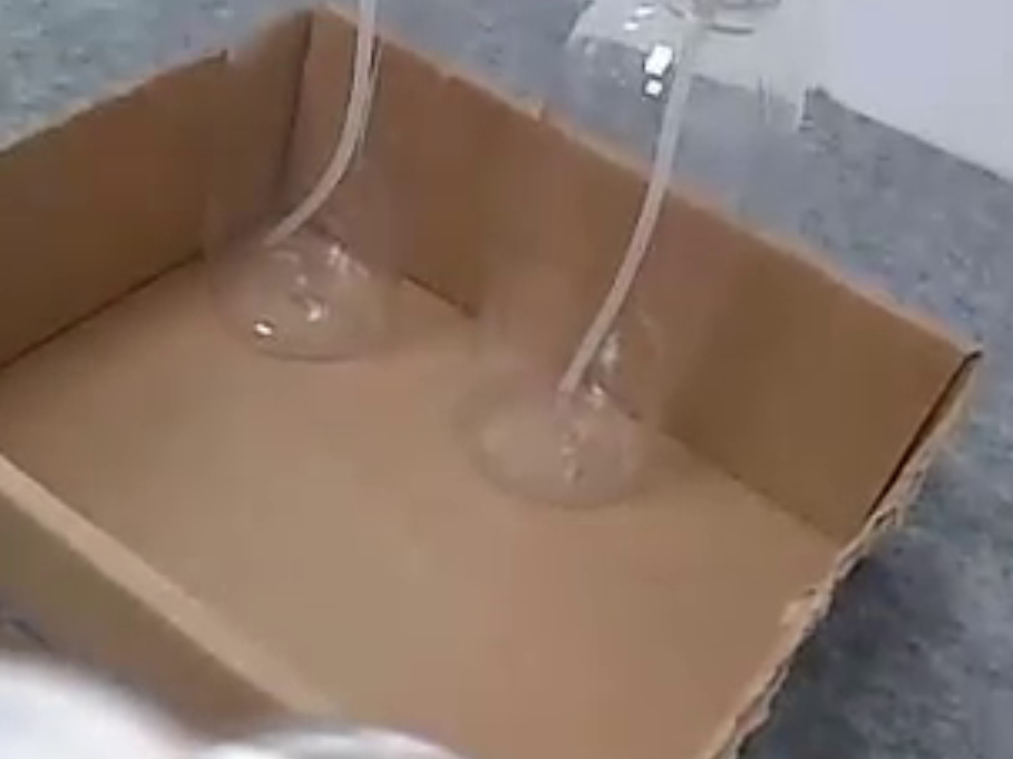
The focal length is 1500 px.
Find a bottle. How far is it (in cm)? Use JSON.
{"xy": [683, 78], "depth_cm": 24.6}
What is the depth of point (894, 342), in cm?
27.8
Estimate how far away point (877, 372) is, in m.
0.283
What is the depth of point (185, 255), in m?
0.328
